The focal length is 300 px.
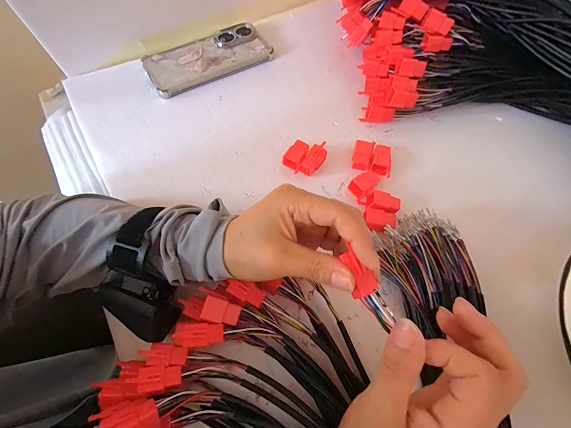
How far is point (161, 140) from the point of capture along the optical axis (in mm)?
355

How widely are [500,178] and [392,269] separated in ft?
0.60

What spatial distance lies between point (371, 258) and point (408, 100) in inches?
9.45

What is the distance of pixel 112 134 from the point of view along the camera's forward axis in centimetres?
35.5

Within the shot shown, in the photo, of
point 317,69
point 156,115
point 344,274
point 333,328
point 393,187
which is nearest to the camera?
point 344,274

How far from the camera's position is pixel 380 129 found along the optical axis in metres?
0.37

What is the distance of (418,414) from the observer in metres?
0.16

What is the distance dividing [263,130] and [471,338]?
0.941 feet

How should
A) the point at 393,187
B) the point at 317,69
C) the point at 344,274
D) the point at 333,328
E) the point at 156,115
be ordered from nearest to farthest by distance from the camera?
the point at 344,274 < the point at 333,328 < the point at 393,187 < the point at 156,115 < the point at 317,69

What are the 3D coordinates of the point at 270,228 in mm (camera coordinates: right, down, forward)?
(-10, 10, 204)

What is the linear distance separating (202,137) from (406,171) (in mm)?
242

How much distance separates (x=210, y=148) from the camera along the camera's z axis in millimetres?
351

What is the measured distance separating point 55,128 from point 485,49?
547mm

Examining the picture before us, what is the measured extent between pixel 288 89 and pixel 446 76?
19.4 centimetres

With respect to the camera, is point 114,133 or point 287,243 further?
point 114,133

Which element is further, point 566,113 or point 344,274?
point 566,113

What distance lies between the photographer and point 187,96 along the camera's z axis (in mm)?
390

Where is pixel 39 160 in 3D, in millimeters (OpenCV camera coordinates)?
(-519, -113, 634)

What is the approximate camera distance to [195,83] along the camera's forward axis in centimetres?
39.4

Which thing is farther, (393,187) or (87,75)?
(87,75)

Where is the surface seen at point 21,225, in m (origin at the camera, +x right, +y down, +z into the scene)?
(-0.227, 0.009, 0.259)

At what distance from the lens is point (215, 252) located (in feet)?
0.72

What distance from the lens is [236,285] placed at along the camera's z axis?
0.25 meters
